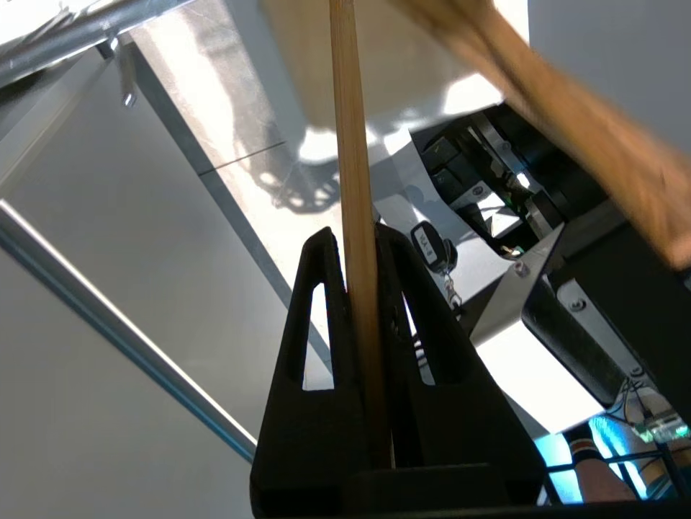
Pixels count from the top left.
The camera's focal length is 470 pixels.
Prompt: Which is further into the scene, pixel 175,112 or pixel 608,244?
(a) pixel 175,112
(b) pixel 608,244
Response: (a) pixel 175,112

Prompt: How far does pixel 197,176 lie from the point of view of this shot?
(a) 57.3 in
(b) 28.7 in
Response: (b) 28.7 in

Prompt: Tell me if pixel 178,471 is beyond 31 in from the camera.
(a) Yes
(b) No
Response: (b) No

Prompt: Of pixel 524,220 and pixel 212,401, which sits deeper in the scene?
(a) pixel 212,401
(b) pixel 524,220
Response: (b) pixel 524,220

Prompt: Say how far pixel 175,112 is from pixel 212,401.
(a) 18.3 in
(b) 87.5 in
(c) 30.8 in
(d) 52.0 in
Response: (a) 18.3 in

Prompt: Pixel 176,273 — depth?
(a) 22.2 in
(b) 56.9 in
(c) 35.5 in
(d) 13.8 in
Response: (a) 22.2 in

Prompt: What's the straight distance from pixel 197,176 over to pixel 176,273?
(a) 14.9 in
(b) 3.1 in
(c) 5.2 in
(d) 8.8 in
Response: (d) 8.8 in

